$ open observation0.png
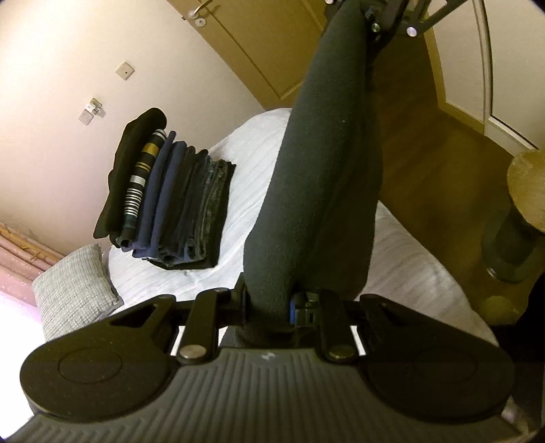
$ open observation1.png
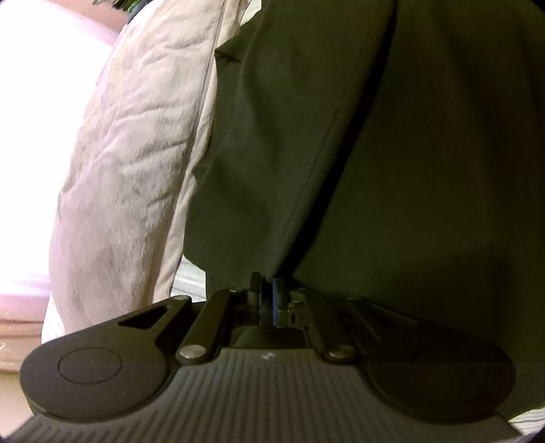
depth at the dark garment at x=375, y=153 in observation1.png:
13.7 cm.
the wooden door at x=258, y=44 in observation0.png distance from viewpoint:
129.5 cm.
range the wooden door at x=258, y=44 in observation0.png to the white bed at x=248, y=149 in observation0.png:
100.1 cm.
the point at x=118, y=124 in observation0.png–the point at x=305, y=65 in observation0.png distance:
134.1 cm.
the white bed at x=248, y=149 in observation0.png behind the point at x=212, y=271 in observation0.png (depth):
14.8 cm.
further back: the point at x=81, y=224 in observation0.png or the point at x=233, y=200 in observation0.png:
The point at x=81, y=224 in observation0.png.
